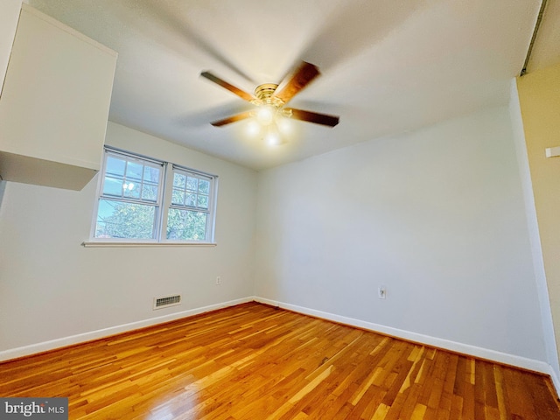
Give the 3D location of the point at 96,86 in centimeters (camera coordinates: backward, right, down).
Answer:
(-128, -101, -68)

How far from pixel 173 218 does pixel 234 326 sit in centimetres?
172

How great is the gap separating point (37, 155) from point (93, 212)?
1.80 metres

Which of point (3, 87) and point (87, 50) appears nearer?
point (3, 87)

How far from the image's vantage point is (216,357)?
83.8 inches

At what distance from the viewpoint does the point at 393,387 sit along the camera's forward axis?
174cm

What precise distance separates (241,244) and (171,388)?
257cm

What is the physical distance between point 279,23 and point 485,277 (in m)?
2.82

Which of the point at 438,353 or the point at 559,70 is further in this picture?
the point at 438,353

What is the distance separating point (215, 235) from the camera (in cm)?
376

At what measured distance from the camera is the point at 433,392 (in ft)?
5.54

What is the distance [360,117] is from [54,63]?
2479 millimetres

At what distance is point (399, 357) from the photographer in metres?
2.22

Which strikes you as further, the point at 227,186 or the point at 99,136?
the point at 227,186

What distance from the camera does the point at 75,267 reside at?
7.95ft

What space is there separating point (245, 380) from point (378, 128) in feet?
9.53

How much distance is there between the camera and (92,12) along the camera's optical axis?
1.45 metres

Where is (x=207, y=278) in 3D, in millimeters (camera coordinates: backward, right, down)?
(-3588, -1114, 1060)

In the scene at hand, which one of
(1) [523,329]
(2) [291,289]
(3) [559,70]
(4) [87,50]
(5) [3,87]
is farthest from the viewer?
(2) [291,289]

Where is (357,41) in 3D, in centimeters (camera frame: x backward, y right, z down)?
(-158, 53, -115)

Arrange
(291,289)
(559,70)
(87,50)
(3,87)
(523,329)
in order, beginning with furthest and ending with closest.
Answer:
(291,289), (523,329), (559,70), (87,50), (3,87)

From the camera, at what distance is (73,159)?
1.17 meters

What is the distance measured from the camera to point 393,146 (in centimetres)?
297
